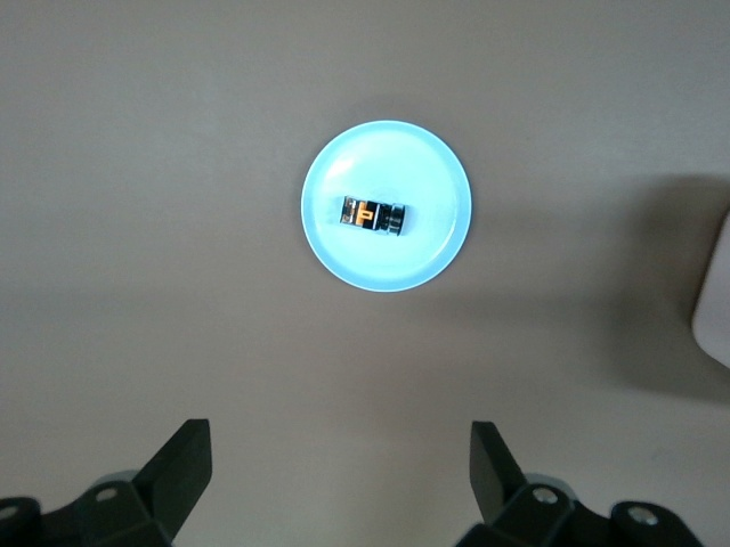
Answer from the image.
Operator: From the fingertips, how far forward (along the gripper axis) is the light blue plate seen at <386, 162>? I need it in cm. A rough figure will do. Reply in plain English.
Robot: The light blue plate seen at <386, 162> lies ahead of the gripper tips, along the gripper axis, by 34 cm.
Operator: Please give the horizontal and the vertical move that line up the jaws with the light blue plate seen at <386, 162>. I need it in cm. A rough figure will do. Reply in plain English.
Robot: To point right at the light blue plate seen at <386, 162>, I need to shift 3 cm to the right and 16 cm up.
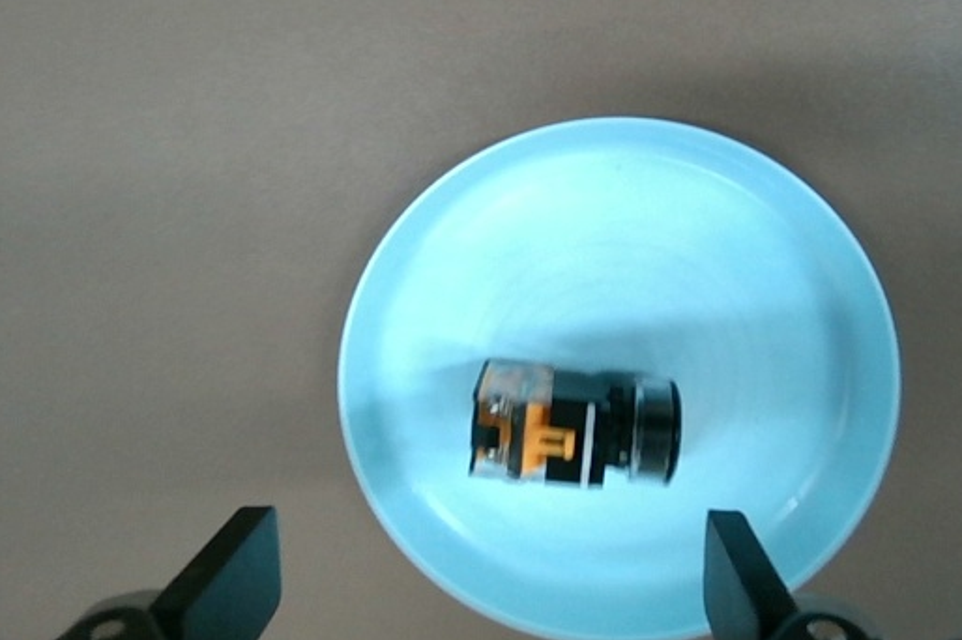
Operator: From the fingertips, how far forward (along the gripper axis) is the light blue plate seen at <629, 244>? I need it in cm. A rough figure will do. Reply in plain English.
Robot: The light blue plate seen at <629, 244> lies ahead of the gripper tips, along the gripper axis, by 8 cm.
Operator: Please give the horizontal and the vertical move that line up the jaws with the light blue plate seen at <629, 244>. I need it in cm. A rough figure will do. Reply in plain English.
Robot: To point right at the light blue plate seen at <629, 244>, I need to shift 4 cm to the right and 7 cm up.
